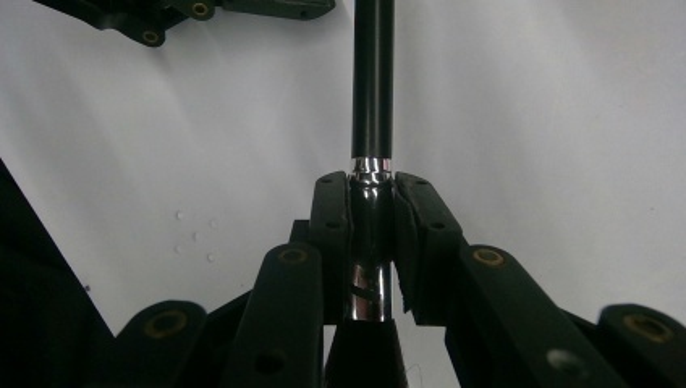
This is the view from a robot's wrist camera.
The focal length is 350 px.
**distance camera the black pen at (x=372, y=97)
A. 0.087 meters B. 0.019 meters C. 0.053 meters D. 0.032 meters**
A

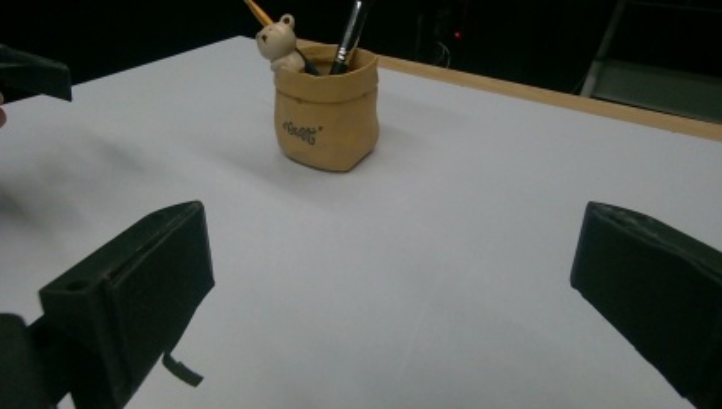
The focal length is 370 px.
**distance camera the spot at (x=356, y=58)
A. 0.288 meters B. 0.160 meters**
A

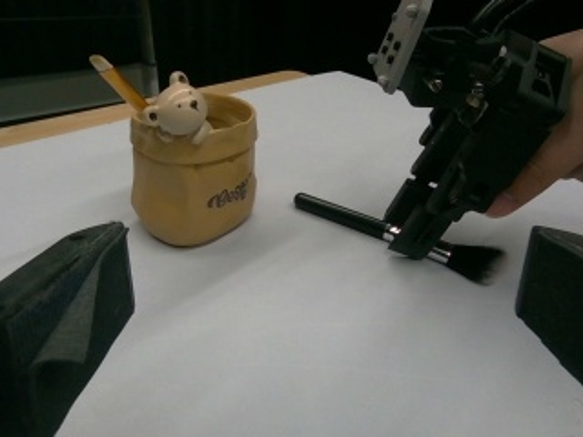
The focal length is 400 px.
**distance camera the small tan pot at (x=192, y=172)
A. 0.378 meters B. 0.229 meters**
B

